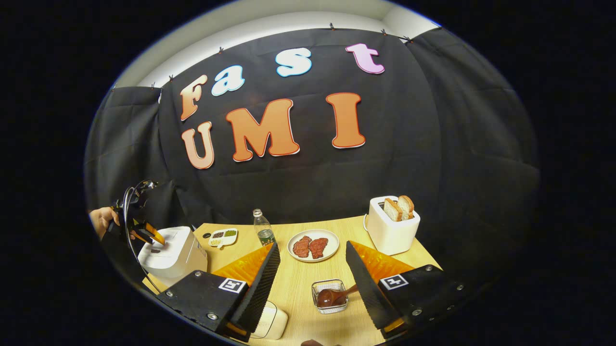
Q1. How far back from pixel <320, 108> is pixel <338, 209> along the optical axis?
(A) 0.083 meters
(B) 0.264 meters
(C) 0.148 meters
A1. (C)

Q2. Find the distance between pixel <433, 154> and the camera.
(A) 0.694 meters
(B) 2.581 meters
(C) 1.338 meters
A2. (A)

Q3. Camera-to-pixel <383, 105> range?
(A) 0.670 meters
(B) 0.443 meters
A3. (A)

